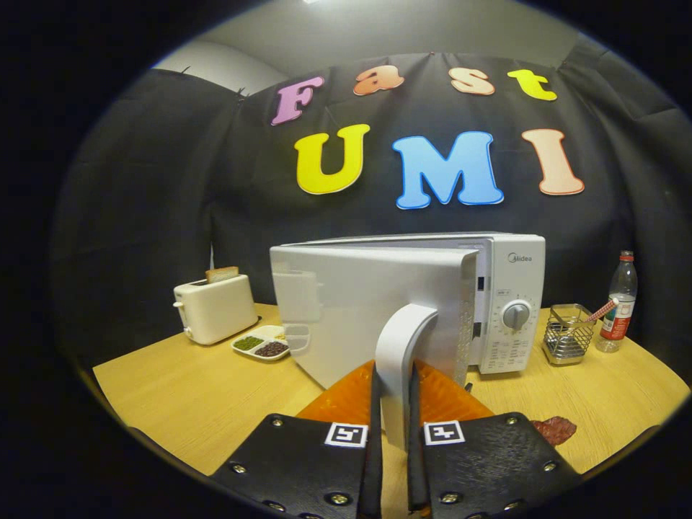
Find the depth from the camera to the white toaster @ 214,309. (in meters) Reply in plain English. Around 0.516 meters.
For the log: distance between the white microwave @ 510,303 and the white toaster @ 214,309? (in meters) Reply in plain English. The distance is about 0.611 meters.
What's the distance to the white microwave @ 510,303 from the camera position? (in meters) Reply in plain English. Roughly 0.238 meters.
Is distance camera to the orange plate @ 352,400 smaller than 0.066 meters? nope
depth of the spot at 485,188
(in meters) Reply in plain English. 0.598 meters.
